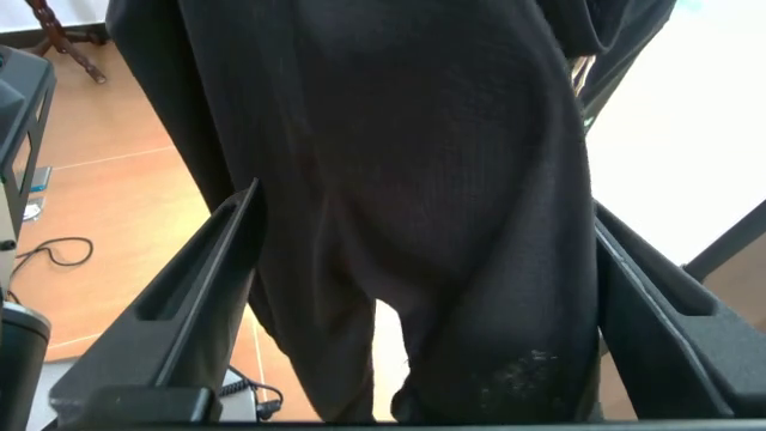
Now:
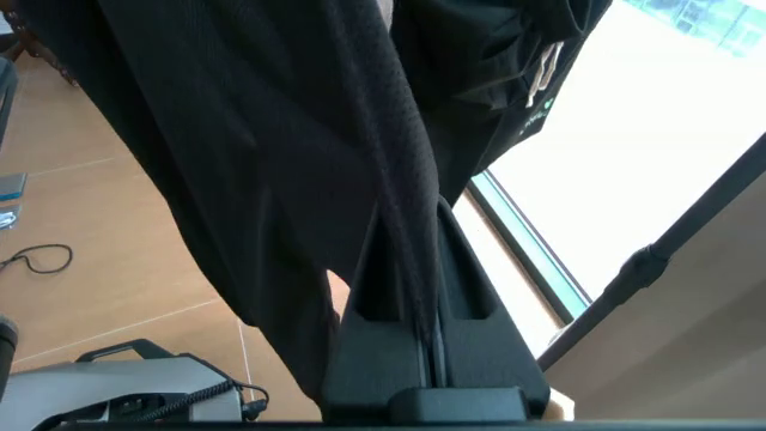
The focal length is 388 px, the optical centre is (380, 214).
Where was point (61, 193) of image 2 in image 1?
[83, 187]
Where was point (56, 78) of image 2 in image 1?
[82, 73]
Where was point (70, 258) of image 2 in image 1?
[90, 251]
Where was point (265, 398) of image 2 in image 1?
[279, 398]
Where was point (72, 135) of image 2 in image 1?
[94, 131]
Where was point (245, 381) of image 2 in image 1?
[259, 381]
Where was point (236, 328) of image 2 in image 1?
[250, 326]
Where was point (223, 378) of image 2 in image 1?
[238, 377]
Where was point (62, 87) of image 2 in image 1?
[87, 83]
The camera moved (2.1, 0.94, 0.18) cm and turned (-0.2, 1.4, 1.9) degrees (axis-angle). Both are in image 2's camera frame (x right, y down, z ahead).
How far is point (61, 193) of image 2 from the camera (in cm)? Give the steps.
Same point in image 1: (83, 187)
Lens distortion: small
Without the rotation = (83, 187) rotated by (0.2, -1.4, -1.9) degrees = (67, 195)
Disparity in x = 67 - 61 = 6 px, too small to triangulate
Depth ~ 147.3 cm
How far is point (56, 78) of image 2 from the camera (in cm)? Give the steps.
Same point in image 1: (82, 73)
Lens distortion: small
Without the rotation = (82, 73) rotated by (0.2, -1.4, -1.9) degrees = (62, 79)
Disparity in x = 62 - 56 = 6 px, too small to triangulate
Depth ~ 194.4 cm
